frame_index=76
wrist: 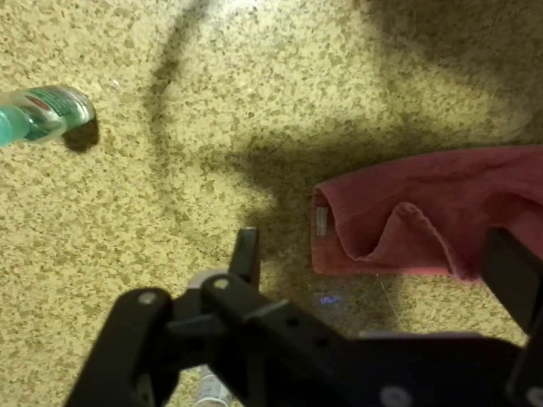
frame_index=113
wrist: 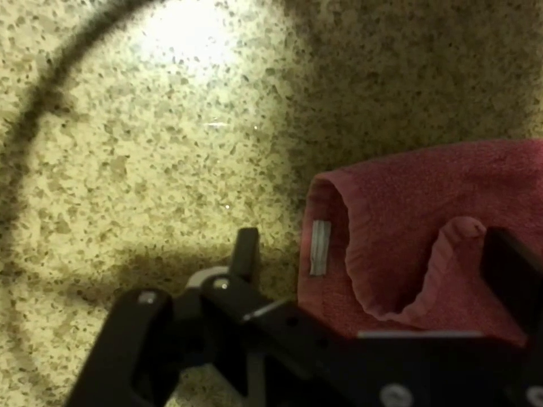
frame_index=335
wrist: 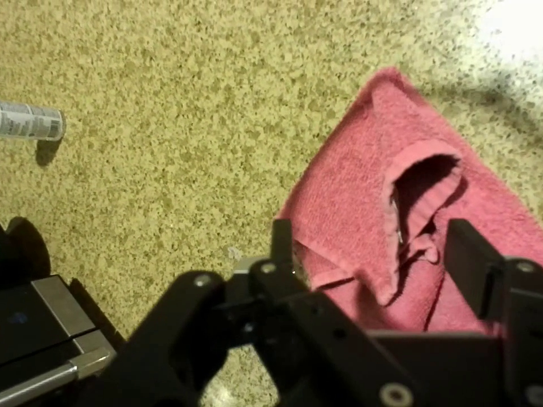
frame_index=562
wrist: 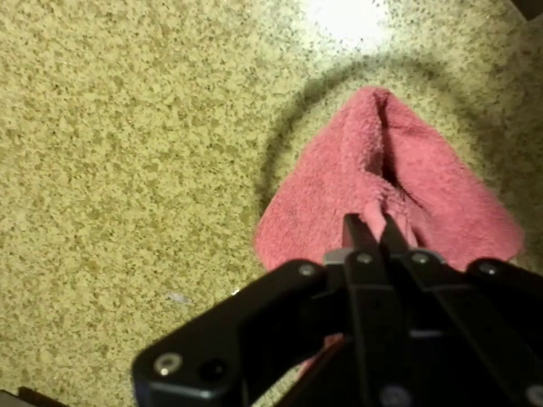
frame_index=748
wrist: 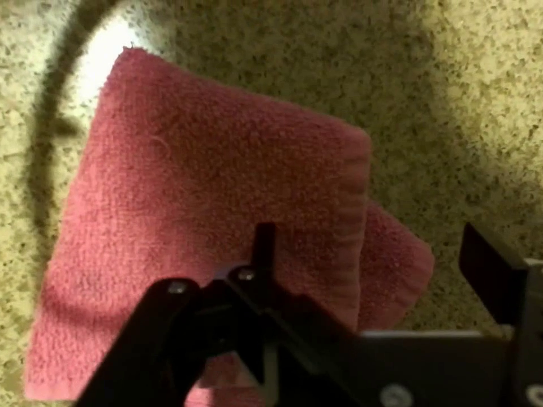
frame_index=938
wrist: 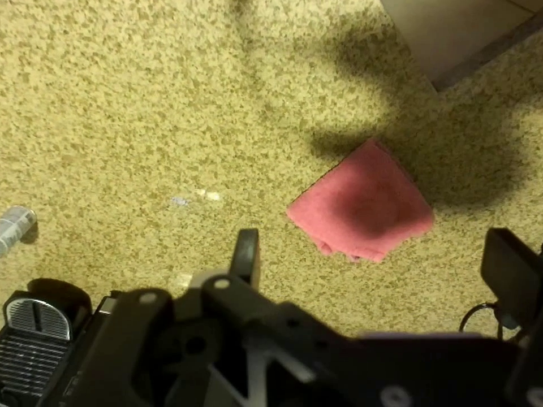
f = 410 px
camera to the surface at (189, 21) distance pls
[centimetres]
40.6 cm.
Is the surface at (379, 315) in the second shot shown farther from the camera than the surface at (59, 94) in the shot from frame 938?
No.
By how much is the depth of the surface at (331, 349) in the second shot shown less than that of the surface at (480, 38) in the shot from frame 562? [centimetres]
17.8 cm.
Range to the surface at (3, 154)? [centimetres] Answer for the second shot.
19.3 cm.
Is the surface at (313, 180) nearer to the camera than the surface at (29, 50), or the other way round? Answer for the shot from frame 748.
The surface at (313, 180).
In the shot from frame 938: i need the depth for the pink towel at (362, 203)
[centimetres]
46.4 cm.
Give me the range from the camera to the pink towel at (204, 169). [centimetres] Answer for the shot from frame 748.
16.2 cm.
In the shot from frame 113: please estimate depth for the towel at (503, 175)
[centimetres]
21.9 cm.
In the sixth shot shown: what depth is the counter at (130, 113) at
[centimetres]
46.7 cm.
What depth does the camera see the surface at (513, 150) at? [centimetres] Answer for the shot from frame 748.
21.7 cm.
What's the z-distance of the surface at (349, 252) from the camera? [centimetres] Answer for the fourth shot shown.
13.2 cm.
